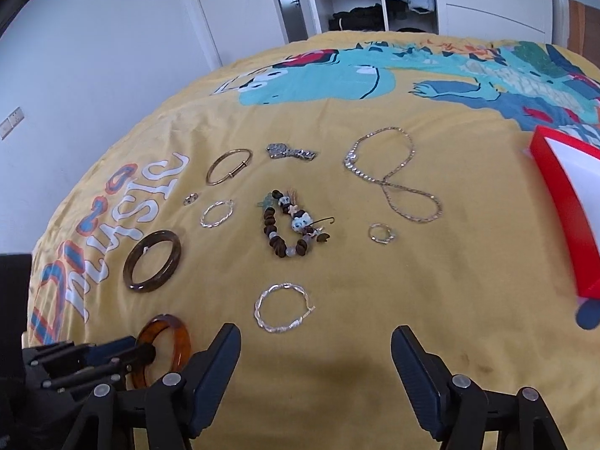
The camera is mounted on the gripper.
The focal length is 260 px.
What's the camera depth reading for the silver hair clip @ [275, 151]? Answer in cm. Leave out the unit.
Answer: 28.9
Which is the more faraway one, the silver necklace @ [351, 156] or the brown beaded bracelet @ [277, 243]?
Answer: silver necklace
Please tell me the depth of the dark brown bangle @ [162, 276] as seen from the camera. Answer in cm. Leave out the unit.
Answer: 20.3
